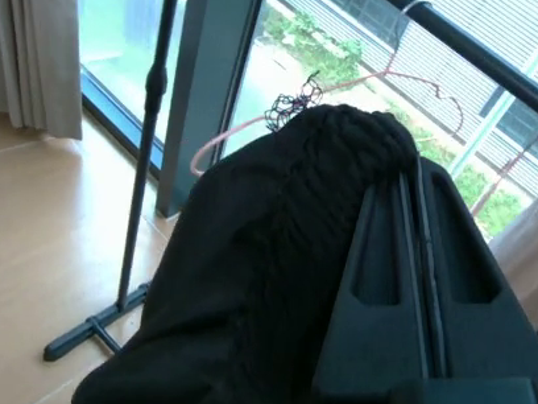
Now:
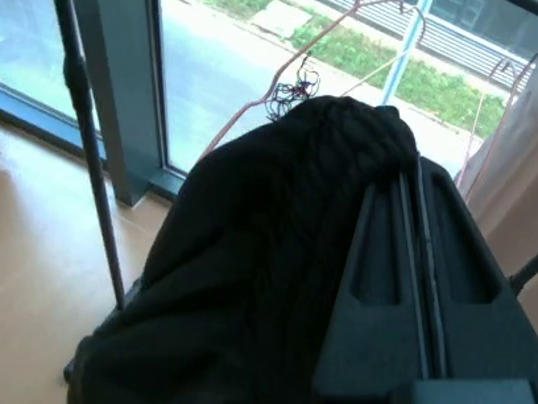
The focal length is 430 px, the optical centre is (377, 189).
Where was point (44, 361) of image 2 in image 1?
[34, 331]
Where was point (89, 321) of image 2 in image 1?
[87, 308]
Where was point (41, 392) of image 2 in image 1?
[15, 364]
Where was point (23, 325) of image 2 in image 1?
[31, 292]
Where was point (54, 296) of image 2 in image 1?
[69, 275]
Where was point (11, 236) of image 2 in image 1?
[56, 212]
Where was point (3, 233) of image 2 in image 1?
[52, 206]
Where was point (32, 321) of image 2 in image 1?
[40, 291]
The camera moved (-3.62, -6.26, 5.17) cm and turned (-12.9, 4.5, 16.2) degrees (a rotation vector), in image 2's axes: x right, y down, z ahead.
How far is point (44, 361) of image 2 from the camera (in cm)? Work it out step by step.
Match in image 1: (34, 331)
Lens distortion: too large to triangulate
Estimated depth ~ 108.2 cm
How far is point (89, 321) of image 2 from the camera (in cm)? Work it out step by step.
Match in image 1: (87, 308)
Lens distortion: too large to triangulate
Estimated depth ~ 117.7 cm
